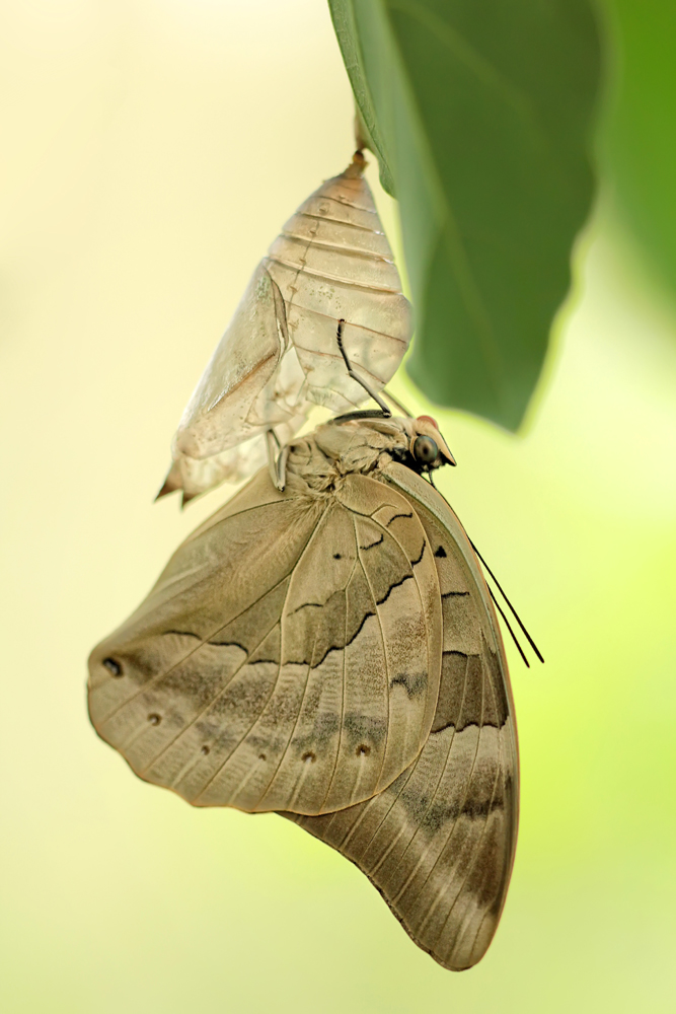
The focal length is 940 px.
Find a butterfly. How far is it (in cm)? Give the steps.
Location: (336, 676)
Edge pixels: (247, 486), (470, 964)
Size in the image = sqrt((470 - 247)**2 + (964 - 486)**2) = 527 px
True size ~ 5.4 cm
Distance = focal length * true size / size in the image = 940 * 5.4 / 527 = 9.6 cm
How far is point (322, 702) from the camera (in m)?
0.096
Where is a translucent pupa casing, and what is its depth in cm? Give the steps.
Location: (297, 338)
Edge pixels: (188, 499), (376, 210)
Size in the image = sqrt((376 - 188)**2 + (499 - 210)**2) = 345 px
True size ~ 3.3 cm
Distance = focal length * true size / size in the image = 940 * 3.3 / 345 = 9.0 cm
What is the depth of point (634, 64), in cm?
12.8
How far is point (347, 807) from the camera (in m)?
0.099
